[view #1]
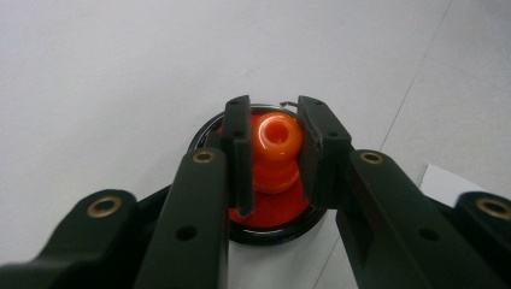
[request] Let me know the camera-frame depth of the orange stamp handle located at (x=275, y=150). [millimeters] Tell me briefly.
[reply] It's 97 mm away.
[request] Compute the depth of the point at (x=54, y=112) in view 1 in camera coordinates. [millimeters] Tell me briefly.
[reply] Depth: 140 mm.
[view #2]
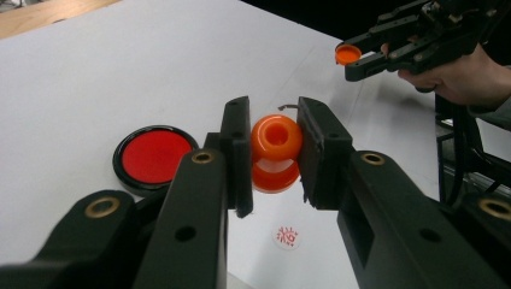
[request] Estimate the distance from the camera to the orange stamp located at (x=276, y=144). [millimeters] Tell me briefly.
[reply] The depth is 99 mm.
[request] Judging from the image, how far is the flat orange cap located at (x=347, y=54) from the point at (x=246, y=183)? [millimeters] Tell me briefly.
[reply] I'd say 251 mm.
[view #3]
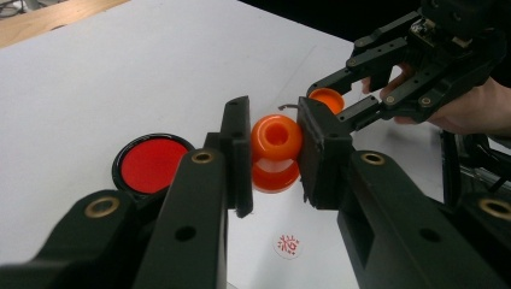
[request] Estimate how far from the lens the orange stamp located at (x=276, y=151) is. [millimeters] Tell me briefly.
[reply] 98 mm.
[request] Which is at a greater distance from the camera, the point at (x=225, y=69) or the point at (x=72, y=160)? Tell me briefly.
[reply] Farther: the point at (x=225, y=69)
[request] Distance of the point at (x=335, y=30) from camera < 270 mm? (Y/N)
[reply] N
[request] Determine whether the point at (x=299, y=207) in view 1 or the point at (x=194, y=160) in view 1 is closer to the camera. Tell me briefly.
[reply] the point at (x=194, y=160) in view 1
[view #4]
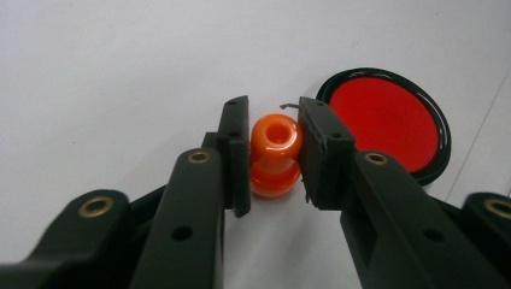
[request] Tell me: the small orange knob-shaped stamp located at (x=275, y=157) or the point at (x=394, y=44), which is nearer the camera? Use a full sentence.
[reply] The small orange knob-shaped stamp located at (x=275, y=157) is in front.
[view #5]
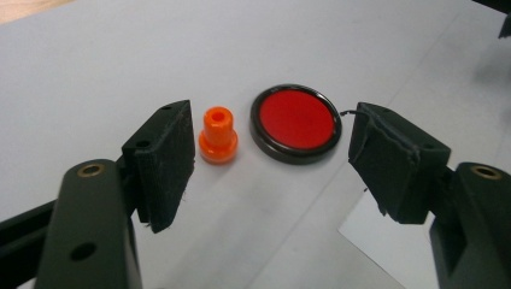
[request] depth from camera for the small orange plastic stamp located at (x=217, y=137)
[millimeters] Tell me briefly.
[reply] About 162 mm.
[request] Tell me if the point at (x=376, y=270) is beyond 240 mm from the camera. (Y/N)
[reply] N
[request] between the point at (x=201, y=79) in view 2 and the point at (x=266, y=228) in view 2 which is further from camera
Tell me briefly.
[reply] The point at (x=201, y=79) in view 2 is farther.
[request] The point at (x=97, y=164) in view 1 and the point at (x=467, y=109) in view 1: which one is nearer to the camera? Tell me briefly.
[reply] The nearer one is the point at (x=97, y=164) in view 1.
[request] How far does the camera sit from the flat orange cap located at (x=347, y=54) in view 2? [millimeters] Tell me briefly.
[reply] Around 282 mm.
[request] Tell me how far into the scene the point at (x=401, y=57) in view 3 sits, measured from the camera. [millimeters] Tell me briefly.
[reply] Depth: 208 mm.
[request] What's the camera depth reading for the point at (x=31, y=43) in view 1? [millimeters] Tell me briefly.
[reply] Somewhere near 164 mm.
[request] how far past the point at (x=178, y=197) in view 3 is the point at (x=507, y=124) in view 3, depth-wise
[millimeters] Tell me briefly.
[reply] About 168 mm.
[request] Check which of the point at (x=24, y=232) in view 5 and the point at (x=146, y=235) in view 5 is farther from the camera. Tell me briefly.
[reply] My answer is the point at (x=146, y=235) in view 5.
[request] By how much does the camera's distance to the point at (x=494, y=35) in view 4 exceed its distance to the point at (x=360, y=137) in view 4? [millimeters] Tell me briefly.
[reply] Around 71 mm, I think.
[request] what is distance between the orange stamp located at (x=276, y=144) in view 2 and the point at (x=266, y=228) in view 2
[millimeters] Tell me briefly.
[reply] Close to 123 mm.
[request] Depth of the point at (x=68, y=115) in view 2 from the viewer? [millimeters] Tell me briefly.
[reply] It's roughly 240 mm from the lens.
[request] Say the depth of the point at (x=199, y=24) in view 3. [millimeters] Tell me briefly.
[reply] It's about 417 mm away.
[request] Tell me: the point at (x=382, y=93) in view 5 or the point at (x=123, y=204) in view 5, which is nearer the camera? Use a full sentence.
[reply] The point at (x=123, y=204) in view 5 is closer to the camera.
